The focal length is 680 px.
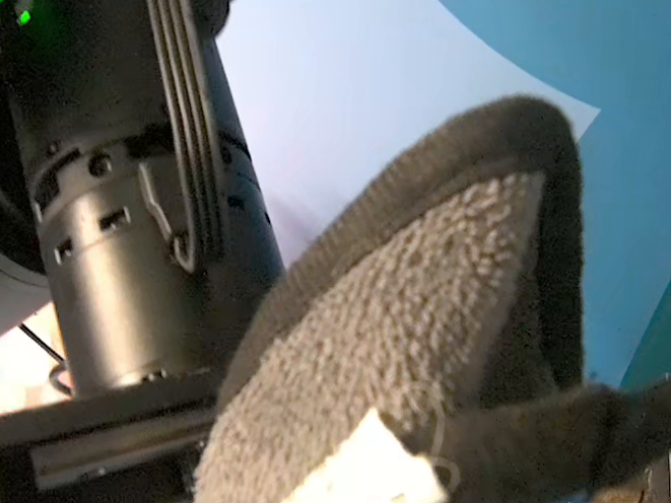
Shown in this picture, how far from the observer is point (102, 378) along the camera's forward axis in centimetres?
14.2

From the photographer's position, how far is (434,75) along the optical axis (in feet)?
1.61

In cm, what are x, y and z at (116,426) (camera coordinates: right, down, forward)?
(-4.4, 3.3, 13.5)

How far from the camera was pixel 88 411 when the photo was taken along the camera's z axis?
0.13 meters

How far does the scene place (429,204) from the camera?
8.3 cm

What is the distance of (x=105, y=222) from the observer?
146mm

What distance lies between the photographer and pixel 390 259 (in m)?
0.08

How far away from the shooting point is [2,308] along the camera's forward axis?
201 millimetres

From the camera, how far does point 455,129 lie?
0.09 meters

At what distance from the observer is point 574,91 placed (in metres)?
0.48
